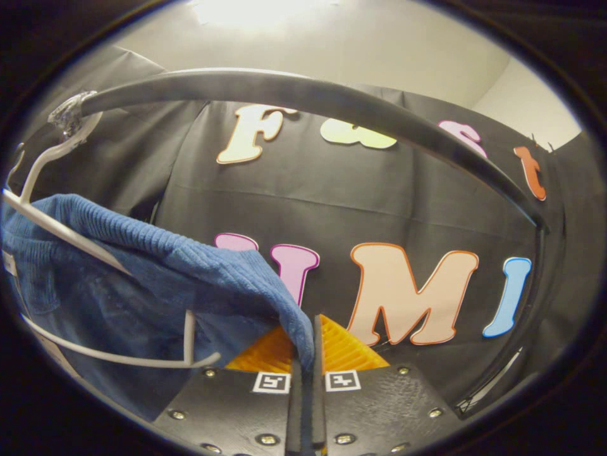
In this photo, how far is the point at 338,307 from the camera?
1.391 feet

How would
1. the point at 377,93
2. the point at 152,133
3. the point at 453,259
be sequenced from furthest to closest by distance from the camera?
the point at 377,93 → the point at 152,133 → the point at 453,259

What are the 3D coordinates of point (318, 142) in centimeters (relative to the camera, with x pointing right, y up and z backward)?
(4.4, 29.2, -55.9)

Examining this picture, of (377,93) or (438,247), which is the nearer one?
(438,247)

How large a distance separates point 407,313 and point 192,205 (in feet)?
2.293

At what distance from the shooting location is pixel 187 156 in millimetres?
635

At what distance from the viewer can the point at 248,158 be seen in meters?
0.575

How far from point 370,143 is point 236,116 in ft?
1.770

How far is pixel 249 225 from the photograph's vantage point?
51.2cm

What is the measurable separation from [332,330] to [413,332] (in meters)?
0.432

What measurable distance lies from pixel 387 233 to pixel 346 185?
0.559 ft

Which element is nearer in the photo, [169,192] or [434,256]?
[434,256]

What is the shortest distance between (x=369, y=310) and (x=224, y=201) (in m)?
0.507

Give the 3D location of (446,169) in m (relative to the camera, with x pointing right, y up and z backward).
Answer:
(0.419, 0.199, -0.462)

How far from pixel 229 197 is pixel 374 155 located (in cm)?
43.5

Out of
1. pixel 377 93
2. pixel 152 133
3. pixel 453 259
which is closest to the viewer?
pixel 453 259

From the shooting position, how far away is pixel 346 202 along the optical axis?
1.572ft

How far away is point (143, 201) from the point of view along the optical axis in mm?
510

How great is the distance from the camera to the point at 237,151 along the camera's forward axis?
23.43 inches

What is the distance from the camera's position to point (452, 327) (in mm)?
361

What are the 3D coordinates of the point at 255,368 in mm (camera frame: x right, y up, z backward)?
(-23, -75, -71)

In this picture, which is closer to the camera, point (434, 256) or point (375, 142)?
point (434, 256)

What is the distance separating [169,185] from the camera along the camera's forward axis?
1.983ft
